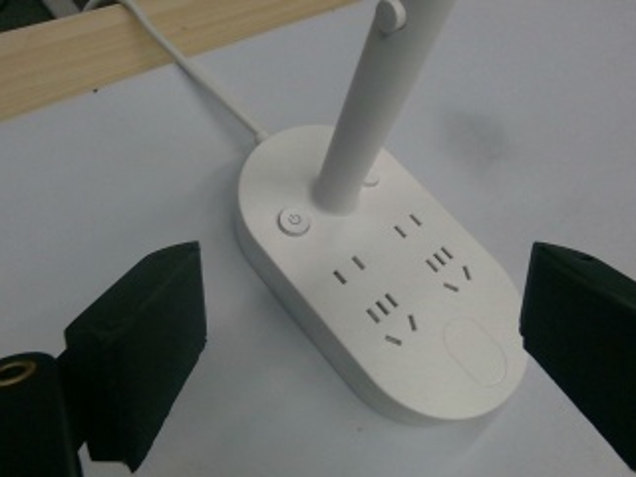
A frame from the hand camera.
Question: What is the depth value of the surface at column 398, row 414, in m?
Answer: Approximately 0.198 metres.

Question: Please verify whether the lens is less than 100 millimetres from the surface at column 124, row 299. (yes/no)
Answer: Yes.

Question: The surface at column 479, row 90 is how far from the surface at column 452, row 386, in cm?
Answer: 24.6 centimetres or so.

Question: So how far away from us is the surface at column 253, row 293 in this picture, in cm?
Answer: Roughly 22.8 centimetres.

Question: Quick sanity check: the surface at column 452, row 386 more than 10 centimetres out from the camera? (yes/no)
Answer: Yes.

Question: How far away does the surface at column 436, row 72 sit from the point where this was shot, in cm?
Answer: Approximately 34.0 centimetres.

